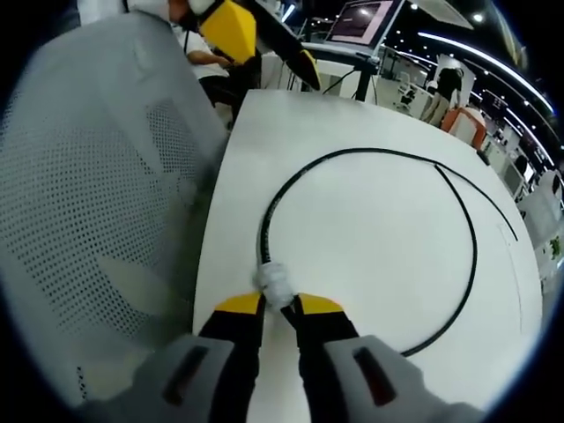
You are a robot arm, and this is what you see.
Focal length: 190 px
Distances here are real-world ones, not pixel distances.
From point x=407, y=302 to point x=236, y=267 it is 0.153 m.
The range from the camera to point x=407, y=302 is 0.122 m.
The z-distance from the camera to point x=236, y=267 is 0.138 m.
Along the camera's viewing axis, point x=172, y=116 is 0.160 m out.
